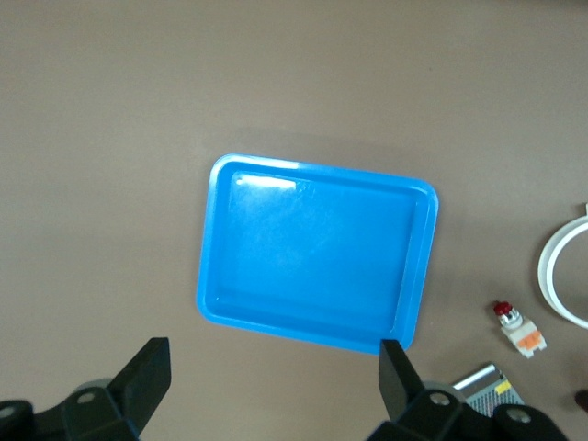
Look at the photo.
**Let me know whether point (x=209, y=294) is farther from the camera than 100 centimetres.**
No.

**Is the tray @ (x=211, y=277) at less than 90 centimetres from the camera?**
Yes.

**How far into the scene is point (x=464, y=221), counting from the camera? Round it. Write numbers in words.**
Fifty-two centimetres.

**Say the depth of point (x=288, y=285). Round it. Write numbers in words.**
Fifty-six centimetres.

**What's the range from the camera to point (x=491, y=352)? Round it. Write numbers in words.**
Fifty-four centimetres.

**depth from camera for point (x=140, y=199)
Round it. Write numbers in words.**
Fifty-seven centimetres.

